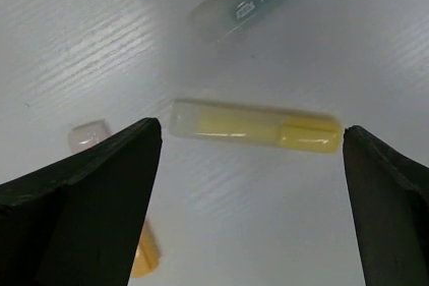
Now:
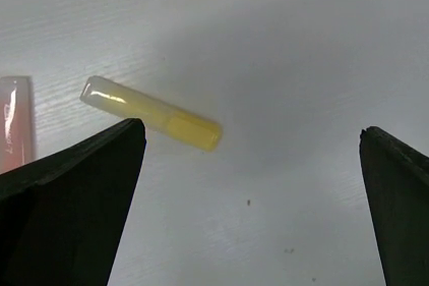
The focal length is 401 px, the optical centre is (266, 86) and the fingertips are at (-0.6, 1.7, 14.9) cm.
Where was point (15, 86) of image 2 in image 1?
[90, 136]
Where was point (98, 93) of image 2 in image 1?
[186, 120]
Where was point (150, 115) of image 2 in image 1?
[256, 133]
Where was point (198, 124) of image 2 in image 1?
[312, 128]
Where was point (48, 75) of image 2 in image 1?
[122, 114]
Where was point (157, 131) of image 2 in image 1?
[270, 147]
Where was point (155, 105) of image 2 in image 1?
[257, 119]
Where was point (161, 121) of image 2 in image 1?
[272, 136]
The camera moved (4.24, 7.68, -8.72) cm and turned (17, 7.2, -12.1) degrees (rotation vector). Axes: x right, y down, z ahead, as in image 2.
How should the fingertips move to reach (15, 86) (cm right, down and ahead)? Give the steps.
In image 1: (90, 136)
Lens distortion: small
With the camera's turn undone = (90, 136) rotated by (-17, -7.2, 12.1) degrees = (-12, 222)
Parallax in y = 222 - 86 = 136 px
Pixels from centre = 222 - 86 = 136 px
Depth = (focal length * move down - pixels from centre * move ahead) / parallax = (401 * 7.68 - 136 * (-8.72)) / 136 = (3079.68 - (-1185.92)) / 136 = 4265.6 / 136 = 31.4 cm
Right of the camera ~ -19.9 cm
Down from the camera ~ 0.0 cm
From the fingertips = (right, down, depth) - fingertips = (-19.9, 0.0, 31.4) - (-0.6, 1.7, 14.9) = (-19.3, -1.7, 16.5) cm
Would closing now pinch that exact spot? no
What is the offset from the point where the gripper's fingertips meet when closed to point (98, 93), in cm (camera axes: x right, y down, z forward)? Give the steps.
In image 1: (186, 120)
Lens distortion: small
With the camera's turn undone = (186, 120) rotated by (-17, -7.2, 12.1) degrees = (105, 224)
Parallax in y = 224 - 93 = 131 px
Pixels from centre = 224 - 86 = 138 px
Depth = (focal length * move down - pixels from centre * move ahead) / parallax = (401 * 7.68 - 138 * (-8.72)) / 131 = (3079.68 - (-1203.36)) / 131 = 4283.04 / 131 = 32.7 cm
Right of the camera = (x - centre x) * depth / focal length = (98 - 266) * 32.7 / 401 = -13.7 cm
Down from the camera = (y - centre y) * depth / focal length = (93 - 86) * 32.7 / 401 = 0.6 cm
From the fingertips = (right, down, depth) - fingertips = (-13.7, 0.6, 32.7) - (-0.6, 1.7, 14.9) = (-13.1, -1.1, 17.8) cm
Would closing now pinch that exact spot? no
